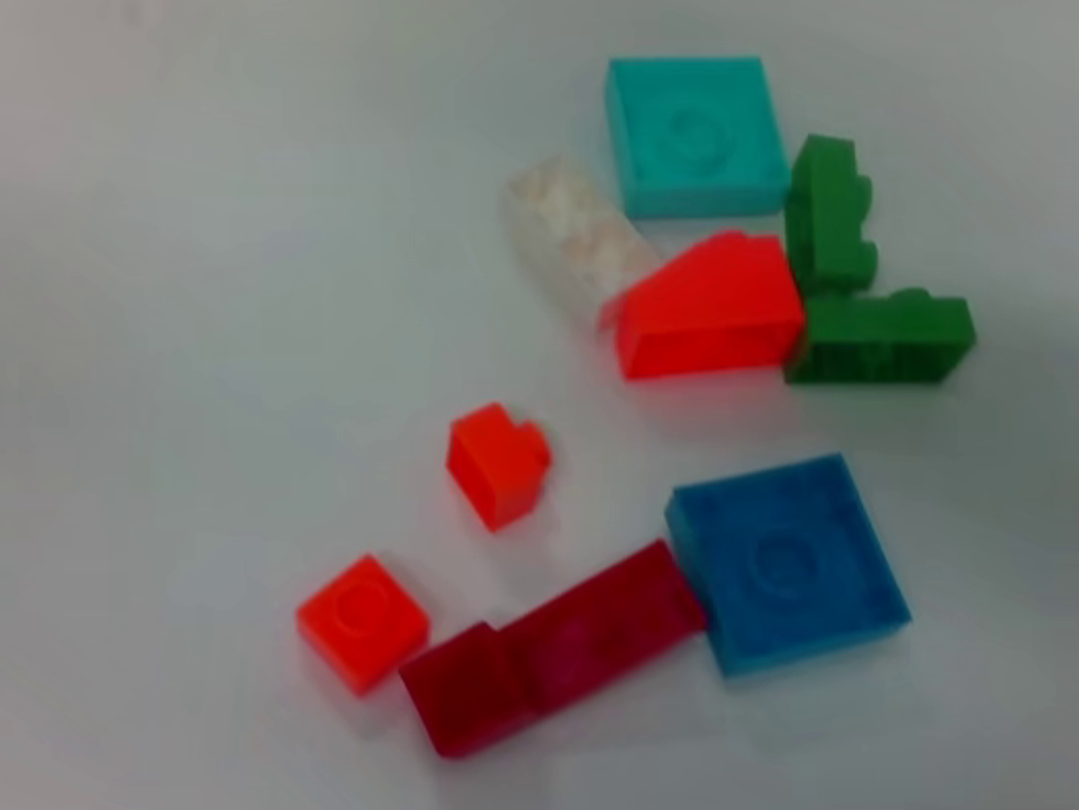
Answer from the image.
- If the dark red block at 467,691 stays put and the blue block at 777,551 is nudged so they separate, which way is the blue block at 777,551 nudged, right or left, as the camera sees it?
- Right.
- Would it be false to say the blue block at 777,551 is to the left of the dark red block at 467,691 from the camera's view?
- Yes.
- If an opening were sized for the blue block at 777,551 but the dark red block at 467,691 needed to pass through, would it be too wide or too narrow?
- Too wide.
